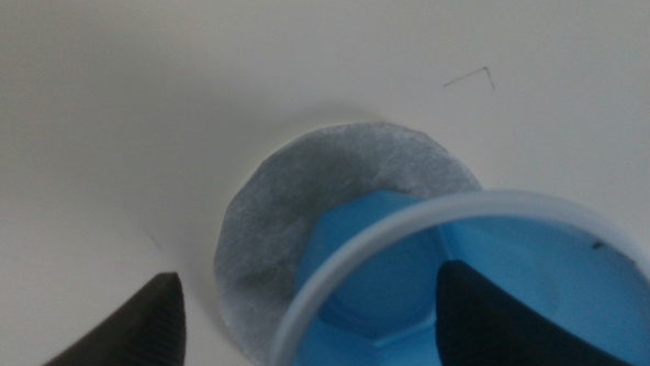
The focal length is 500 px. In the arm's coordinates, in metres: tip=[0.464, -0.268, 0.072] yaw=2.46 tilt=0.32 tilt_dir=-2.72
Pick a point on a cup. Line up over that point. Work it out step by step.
Cup: pixel (388, 269)
Where the gripper would land: (297, 274)
Gap right in the picture ≈ 0.029 m
Gap up in the picture ≈ -0.001 m
Picture right, in the arm's axes = (cos(yaw), sin(yaw)) = (cos(2.46), sin(2.46)) = (-0.777, 0.630)
Picture up, in the arm's axes = (-sin(yaw), cos(yaw)) = (-0.630, -0.777)
Move = gap right × picture right + gap up × picture up = 0.029 × (-0.777, 0.630) + (-0.001) × (-0.630, -0.777) = (-0.022, 0.019) m
New position = tip + move = (0.464, -0.268) + (-0.022, 0.019) = (0.442, -0.249) m
Distance to move = √((-0.022)² + 0.019²) = 0.029 m
Lined up before the move (within 0.02 m)? 0.029 ≥ 0.02, so no
